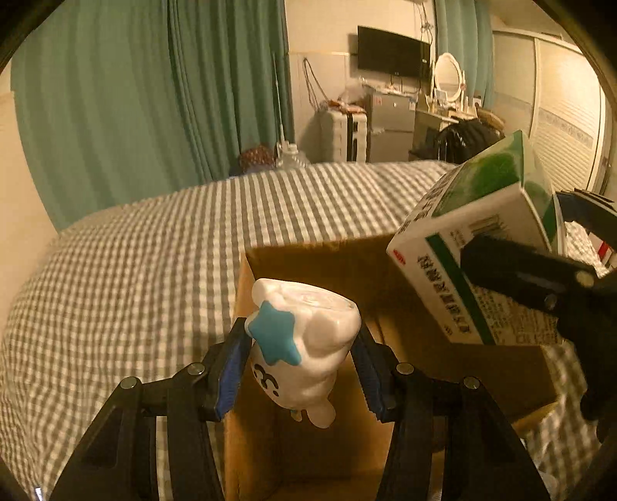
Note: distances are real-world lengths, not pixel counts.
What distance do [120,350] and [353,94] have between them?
2.056 meters

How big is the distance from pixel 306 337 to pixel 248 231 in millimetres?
281

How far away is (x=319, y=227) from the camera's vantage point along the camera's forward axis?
34.6 cm

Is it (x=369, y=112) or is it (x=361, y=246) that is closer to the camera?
(x=361, y=246)

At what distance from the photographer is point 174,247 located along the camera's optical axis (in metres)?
0.337

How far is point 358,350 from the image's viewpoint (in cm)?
9.7

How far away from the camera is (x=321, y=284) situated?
0.707ft

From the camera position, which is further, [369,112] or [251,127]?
[251,127]

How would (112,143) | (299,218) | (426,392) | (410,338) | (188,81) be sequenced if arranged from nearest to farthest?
1. (426,392)
2. (410,338)
3. (299,218)
4. (112,143)
5. (188,81)

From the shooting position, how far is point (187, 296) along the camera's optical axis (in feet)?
0.905

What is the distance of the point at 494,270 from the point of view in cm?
6.5

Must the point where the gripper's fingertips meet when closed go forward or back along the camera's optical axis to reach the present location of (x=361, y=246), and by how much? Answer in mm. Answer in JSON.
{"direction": "forward", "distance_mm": 62}

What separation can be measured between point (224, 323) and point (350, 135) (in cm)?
162.0

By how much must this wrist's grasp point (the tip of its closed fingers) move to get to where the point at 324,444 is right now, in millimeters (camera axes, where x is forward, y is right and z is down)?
(27, 21, 118)

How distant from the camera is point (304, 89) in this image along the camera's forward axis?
154.9 centimetres

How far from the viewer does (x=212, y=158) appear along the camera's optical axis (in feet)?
6.175

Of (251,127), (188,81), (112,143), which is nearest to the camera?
(112,143)

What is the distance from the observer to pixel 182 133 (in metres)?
1.539

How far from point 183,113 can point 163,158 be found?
2.144 ft

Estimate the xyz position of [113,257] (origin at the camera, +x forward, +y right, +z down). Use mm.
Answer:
(314, -318, -11)

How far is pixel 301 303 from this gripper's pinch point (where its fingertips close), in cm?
3.7

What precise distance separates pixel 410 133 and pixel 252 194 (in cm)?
172.2

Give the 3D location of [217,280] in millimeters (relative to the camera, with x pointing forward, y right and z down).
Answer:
(292, -105, 21)

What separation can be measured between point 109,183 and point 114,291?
29.29 inches

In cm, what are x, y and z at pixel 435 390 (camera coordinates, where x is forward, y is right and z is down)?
(6.5, 4.8, 4.5)

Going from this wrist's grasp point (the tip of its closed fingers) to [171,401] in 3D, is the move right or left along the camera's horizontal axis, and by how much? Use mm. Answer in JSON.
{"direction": "left", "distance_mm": 39}
